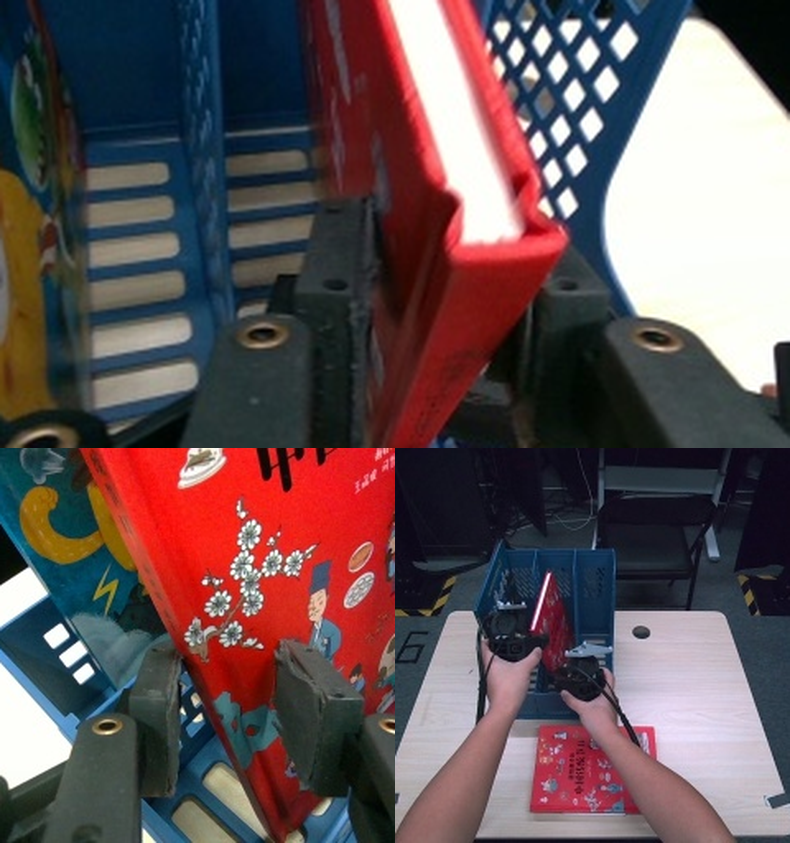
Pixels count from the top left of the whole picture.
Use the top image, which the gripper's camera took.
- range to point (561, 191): 287 mm.
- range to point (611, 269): 263 mm.
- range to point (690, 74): 512 mm.
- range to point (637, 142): 448 mm.
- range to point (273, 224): 332 mm.
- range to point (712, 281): 393 mm.
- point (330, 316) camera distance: 79 mm.
